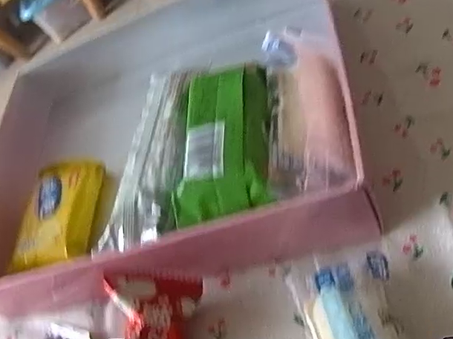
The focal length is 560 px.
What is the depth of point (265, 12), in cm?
37.5
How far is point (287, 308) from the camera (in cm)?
26.6
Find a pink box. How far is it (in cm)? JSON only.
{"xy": [79, 101], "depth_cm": 41.3}
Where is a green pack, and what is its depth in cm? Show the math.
Pixel: (228, 111)
Endpoints: (184, 146), (268, 144)
Apparent size = sqrt((268 - 184)^2 + (146 - 144)^2) = 84 px
Actual size: about 4.3 cm
Depth = focal length * actual size / apparent size = 560 * 4.3 / 84 = 28.7 cm
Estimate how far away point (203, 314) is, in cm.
28.2
